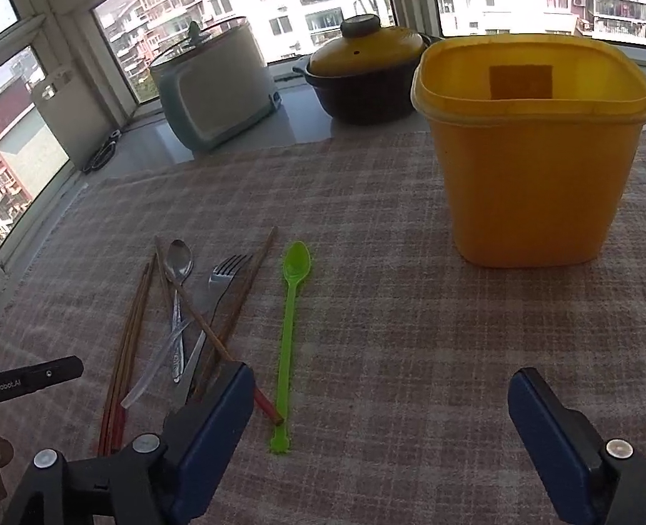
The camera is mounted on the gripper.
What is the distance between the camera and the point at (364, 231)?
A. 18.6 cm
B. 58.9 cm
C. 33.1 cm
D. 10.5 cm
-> C. 33.1 cm
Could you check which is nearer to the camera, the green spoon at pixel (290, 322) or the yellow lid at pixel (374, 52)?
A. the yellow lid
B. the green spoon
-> B. the green spoon
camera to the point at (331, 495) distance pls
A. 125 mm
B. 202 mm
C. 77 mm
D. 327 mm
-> B. 202 mm
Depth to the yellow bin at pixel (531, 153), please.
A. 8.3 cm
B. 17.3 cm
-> B. 17.3 cm
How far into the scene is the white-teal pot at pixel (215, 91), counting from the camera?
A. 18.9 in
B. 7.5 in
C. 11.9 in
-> A. 18.9 in
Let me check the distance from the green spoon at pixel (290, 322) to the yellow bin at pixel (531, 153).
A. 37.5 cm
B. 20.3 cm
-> B. 20.3 cm
